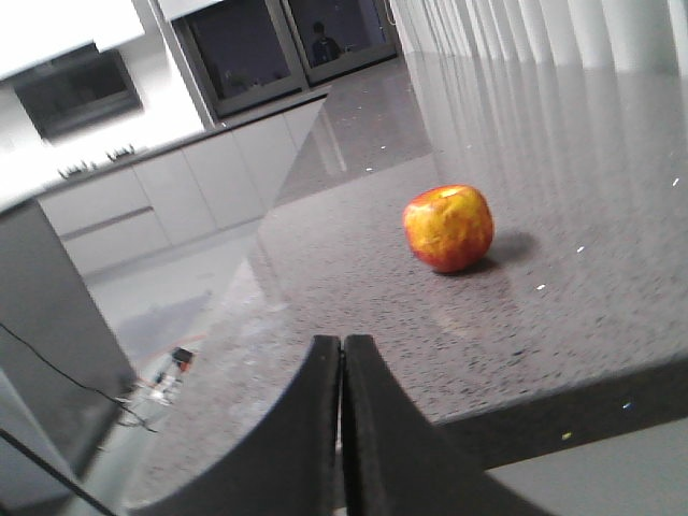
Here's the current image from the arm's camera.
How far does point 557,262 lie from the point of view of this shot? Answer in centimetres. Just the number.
39.6
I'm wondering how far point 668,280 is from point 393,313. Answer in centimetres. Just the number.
18.3
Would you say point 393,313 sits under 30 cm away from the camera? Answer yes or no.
No
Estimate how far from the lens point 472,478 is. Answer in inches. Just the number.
2.7
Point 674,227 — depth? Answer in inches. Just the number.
15.2
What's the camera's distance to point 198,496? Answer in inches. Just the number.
2.6
